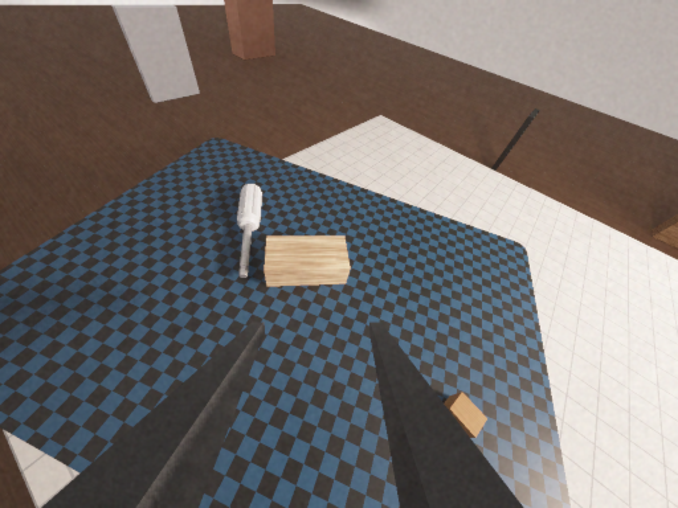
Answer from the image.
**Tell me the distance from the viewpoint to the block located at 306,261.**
Depth: 240 mm.

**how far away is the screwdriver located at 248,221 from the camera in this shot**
274 mm, roughly.

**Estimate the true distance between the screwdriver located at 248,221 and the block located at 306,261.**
The distance is about 89 mm.

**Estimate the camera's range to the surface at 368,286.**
The depth is 268 mm.

